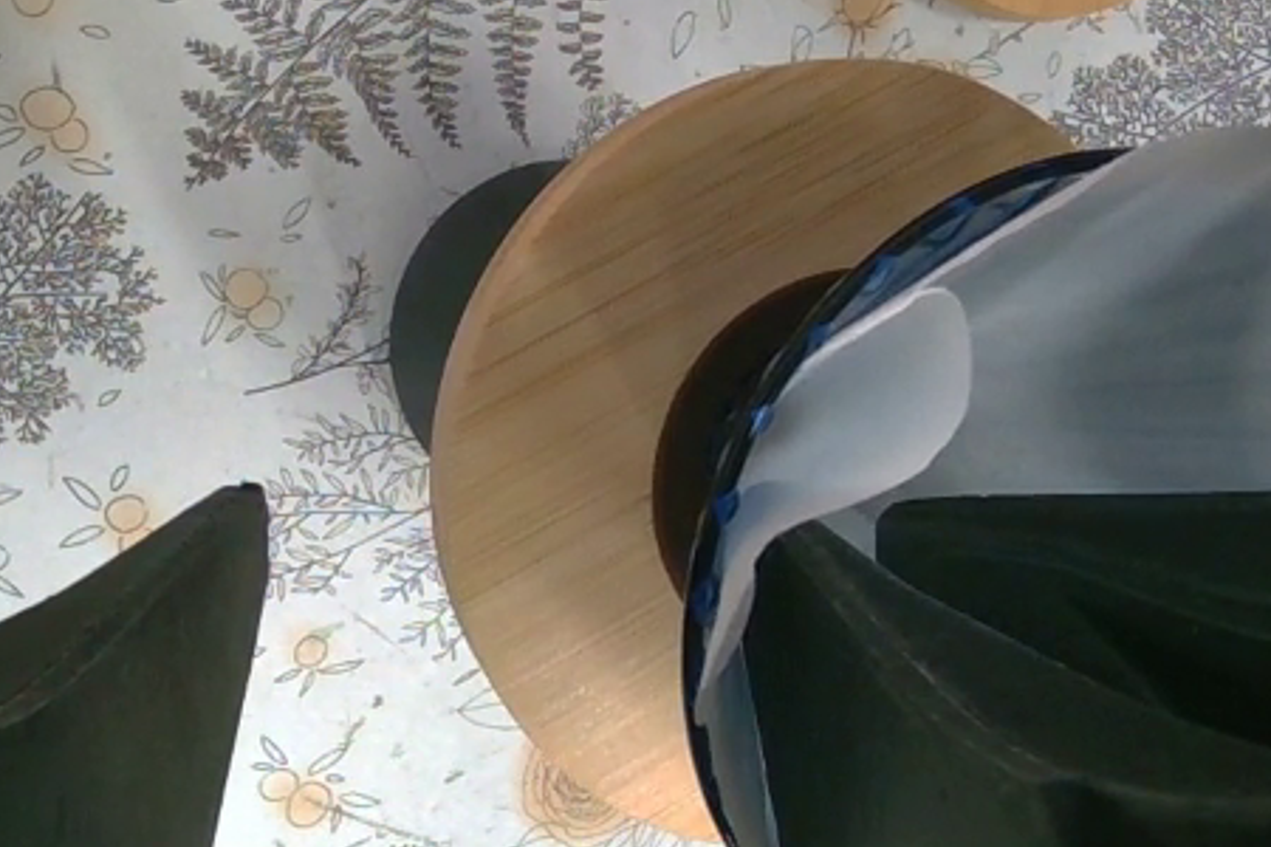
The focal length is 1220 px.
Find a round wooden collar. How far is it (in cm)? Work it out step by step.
Pixel: (741, 190)
Endpoints: (514, 716), (850, 63)
Size in the image = sqrt((850 - 514)^2 + (716 - 63)^2) = 734 px
True size: about 10.3 cm
Depth = focal length * true size / size in the image = 1220 * 10.3 / 734 = 17.1 cm
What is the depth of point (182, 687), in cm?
11.3
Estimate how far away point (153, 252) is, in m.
0.283
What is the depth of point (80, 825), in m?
0.088
